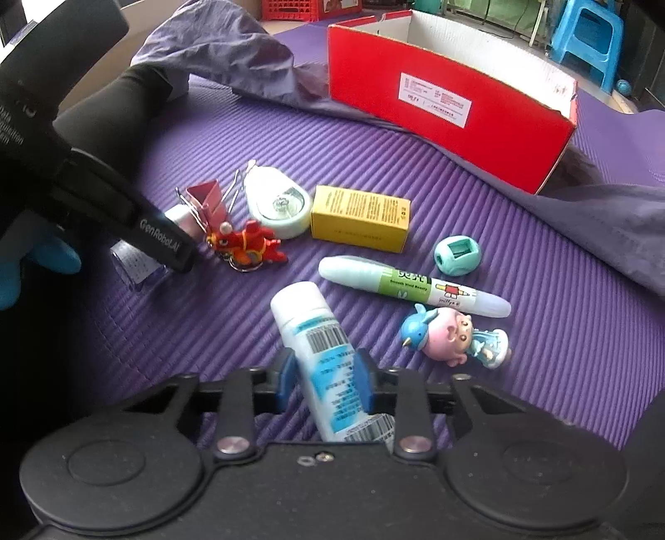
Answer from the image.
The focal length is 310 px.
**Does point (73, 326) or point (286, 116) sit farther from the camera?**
point (286, 116)

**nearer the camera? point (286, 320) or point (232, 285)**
point (286, 320)

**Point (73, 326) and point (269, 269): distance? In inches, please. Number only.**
7.2

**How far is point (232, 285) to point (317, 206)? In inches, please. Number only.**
3.3

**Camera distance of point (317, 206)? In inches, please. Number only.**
8.5

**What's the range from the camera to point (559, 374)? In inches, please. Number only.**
7.0

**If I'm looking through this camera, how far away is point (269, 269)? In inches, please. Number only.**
8.8

